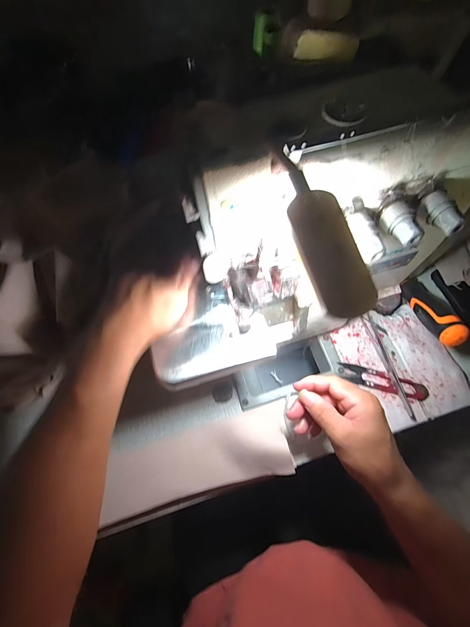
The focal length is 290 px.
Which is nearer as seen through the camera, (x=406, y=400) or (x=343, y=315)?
(x=343, y=315)

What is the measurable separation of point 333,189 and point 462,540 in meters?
0.315

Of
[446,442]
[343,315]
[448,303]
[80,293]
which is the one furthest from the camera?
[446,442]

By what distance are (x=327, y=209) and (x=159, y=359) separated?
19.1 cm

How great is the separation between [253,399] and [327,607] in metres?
0.201

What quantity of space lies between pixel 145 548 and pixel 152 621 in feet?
0.334

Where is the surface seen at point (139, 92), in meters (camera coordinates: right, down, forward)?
(-0.298, -0.688, 0.918)

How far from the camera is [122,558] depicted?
0.534 meters

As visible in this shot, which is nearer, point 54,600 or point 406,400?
point 54,600

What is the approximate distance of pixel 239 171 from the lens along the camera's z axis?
0.591 feet

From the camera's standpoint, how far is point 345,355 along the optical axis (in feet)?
1.229

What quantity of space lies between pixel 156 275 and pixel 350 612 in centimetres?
35.0

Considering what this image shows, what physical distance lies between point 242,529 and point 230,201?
49.7 cm

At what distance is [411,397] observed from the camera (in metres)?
0.356

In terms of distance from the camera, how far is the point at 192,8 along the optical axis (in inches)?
69.74

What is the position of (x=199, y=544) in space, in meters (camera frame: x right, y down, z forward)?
(-0.055, 0.355, 0.453)

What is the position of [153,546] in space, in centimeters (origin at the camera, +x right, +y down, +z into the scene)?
(-15.5, 44.2, 55.8)

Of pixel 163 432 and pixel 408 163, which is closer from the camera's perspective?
pixel 408 163

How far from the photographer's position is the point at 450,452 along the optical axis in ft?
1.513

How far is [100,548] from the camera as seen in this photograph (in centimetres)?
52.7

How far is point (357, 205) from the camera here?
22.0 cm

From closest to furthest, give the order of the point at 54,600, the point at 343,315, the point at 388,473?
the point at 343,315, the point at 54,600, the point at 388,473

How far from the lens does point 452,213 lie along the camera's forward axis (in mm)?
213
